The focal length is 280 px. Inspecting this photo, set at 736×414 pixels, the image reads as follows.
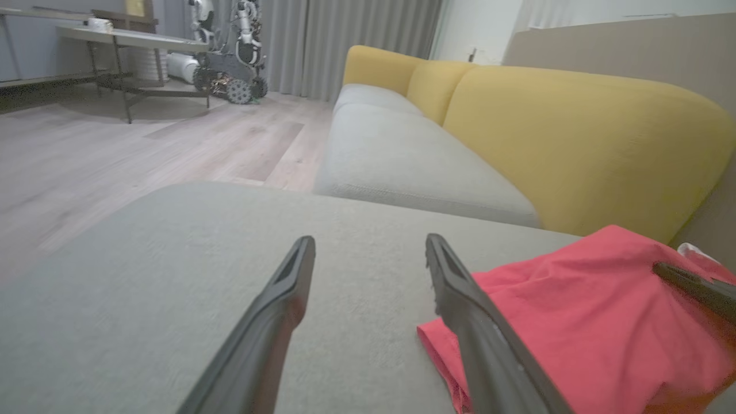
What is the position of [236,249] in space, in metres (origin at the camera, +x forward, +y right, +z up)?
(0.302, -0.142, -0.032)

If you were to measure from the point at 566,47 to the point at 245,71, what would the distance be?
245.2 centimetres

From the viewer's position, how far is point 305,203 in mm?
425

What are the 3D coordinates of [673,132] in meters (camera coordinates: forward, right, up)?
(0.545, 0.628, 0.180)

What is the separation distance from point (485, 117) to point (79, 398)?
1.290m

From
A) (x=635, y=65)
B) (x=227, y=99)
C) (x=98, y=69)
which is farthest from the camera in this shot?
(x=227, y=99)

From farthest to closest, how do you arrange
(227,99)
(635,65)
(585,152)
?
(227,99)
(635,65)
(585,152)

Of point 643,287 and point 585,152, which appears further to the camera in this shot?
point 585,152

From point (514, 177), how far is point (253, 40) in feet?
8.244

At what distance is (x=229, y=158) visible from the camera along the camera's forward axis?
142.4 cm

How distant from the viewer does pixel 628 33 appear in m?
0.904

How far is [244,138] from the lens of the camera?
68.03 inches

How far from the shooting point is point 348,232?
0.371 metres

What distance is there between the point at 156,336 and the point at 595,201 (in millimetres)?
819

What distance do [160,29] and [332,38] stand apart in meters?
1.744

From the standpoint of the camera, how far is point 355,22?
306.6cm

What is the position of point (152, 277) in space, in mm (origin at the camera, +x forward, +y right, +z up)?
(251, -197, -53)

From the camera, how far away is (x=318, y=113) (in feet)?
9.006

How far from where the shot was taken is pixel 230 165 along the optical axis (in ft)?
4.448

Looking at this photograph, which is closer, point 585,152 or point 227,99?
point 585,152

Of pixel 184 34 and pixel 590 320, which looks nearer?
pixel 590 320

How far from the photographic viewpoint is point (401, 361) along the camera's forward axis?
224 mm

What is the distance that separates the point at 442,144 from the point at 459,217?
60.4 centimetres
